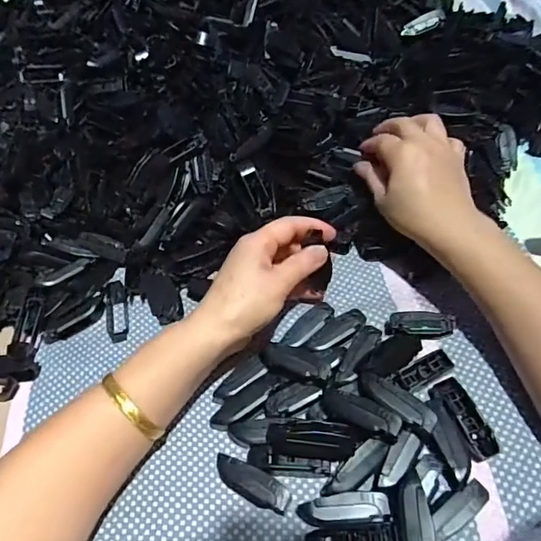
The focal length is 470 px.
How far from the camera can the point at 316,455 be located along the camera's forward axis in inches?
11.98

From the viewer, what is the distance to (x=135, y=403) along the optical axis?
0.962 ft

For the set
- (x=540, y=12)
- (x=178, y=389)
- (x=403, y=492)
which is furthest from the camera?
(x=540, y=12)

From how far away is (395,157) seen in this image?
1.193 feet

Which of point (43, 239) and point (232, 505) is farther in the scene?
point (43, 239)

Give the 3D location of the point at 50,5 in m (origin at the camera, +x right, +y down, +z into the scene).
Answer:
(-0.249, -0.301, 0.531)

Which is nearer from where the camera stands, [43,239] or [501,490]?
[501,490]

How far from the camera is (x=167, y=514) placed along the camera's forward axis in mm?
310

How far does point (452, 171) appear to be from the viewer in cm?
36.4

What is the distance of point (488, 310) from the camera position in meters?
0.333

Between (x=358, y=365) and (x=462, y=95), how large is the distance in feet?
1.095

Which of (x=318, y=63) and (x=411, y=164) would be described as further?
(x=318, y=63)

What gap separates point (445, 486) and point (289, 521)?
4.01 inches

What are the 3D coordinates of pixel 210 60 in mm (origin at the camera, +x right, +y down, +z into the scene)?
(-62, -216, 481)

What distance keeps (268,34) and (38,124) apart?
0.885ft

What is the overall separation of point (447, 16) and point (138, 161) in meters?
0.402

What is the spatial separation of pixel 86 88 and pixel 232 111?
5.80 inches

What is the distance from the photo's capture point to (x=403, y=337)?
0.354 metres

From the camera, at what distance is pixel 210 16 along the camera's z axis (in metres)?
0.523

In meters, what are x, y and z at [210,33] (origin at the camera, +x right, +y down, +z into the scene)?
(-0.064, -0.255, 0.503)

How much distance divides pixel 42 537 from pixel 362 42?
0.540 metres

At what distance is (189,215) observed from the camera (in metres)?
0.418

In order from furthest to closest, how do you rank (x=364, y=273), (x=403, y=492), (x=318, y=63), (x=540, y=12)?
(x=540, y=12) → (x=318, y=63) → (x=364, y=273) → (x=403, y=492)
